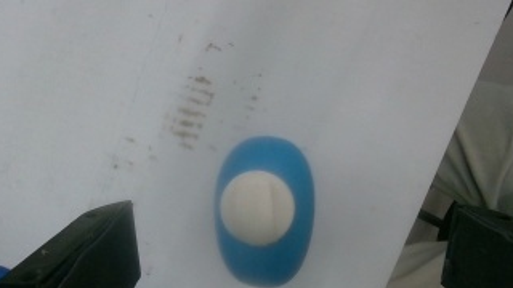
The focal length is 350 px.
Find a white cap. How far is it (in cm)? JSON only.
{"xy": [257, 210], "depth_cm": 15.0}
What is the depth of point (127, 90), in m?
0.35
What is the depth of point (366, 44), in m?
0.33
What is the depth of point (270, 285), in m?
0.20
